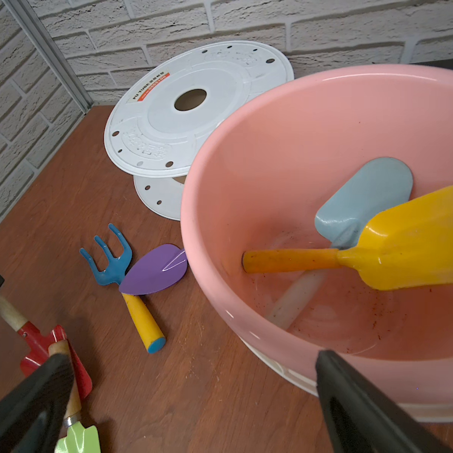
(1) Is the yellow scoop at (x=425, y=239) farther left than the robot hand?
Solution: No.
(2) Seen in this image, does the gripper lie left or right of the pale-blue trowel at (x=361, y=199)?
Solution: Left.
